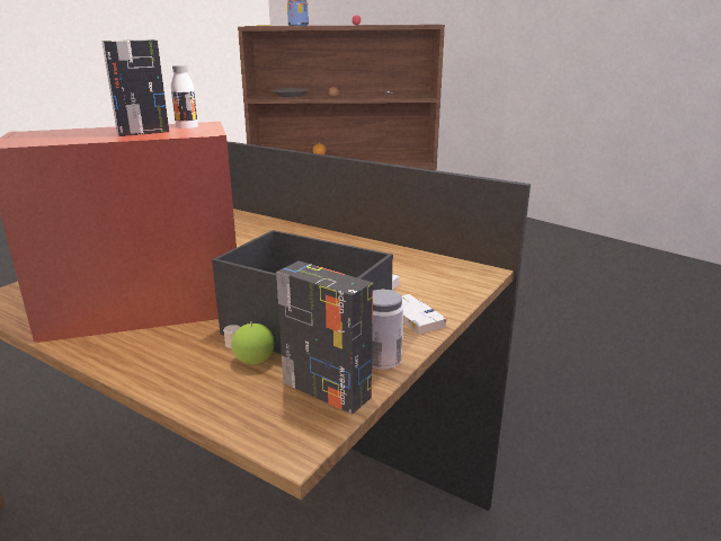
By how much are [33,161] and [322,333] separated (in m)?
0.622

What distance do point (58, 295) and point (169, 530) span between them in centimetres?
96.7

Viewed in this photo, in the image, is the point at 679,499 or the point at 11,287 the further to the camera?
the point at 679,499

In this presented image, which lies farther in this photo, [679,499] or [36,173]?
[679,499]

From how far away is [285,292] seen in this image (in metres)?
0.952

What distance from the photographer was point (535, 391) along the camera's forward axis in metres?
2.423

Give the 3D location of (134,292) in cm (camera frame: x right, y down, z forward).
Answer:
(-46.9, 4.6, 118.1)

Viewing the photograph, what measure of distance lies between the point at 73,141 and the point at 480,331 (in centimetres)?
111.9

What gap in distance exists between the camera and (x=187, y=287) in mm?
1210

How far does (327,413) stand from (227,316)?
0.333 meters

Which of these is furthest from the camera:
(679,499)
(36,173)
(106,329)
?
(679,499)

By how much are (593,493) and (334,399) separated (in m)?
1.342

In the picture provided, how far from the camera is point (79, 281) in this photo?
1140mm

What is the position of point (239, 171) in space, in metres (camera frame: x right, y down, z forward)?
(-0.409, -0.332, 1.925)

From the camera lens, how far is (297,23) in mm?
2366

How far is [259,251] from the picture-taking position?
4.102 ft

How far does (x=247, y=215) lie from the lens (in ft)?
6.309

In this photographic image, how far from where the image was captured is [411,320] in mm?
1210

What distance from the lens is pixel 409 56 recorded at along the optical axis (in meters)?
2.532

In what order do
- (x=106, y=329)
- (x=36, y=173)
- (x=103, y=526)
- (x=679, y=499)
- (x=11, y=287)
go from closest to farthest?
(x=36, y=173) → (x=106, y=329) → (x=11, y=287) → (x=103, y=526) → (x=679, y=499)

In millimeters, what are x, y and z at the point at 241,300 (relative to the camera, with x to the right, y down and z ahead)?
(-235, 59, 1128)

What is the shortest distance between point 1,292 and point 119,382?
0.575 metres

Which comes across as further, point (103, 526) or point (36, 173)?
point (103, 526)
